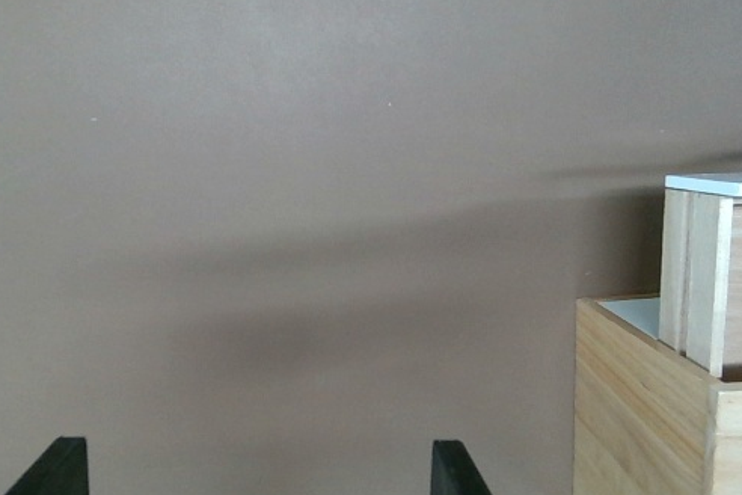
1. Please state the horizontal and vertical adjustment that aligns the gripper's axis with the drawer at pixel (702, 272). Measure in centimeters. Return JSON. Count right and down as positive.
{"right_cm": 29.4, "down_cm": -1.2}
2. How far forward until the jaws are level with the drawer at pixel (702, 272), in centimeters? Return JSON.
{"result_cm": 24.6}
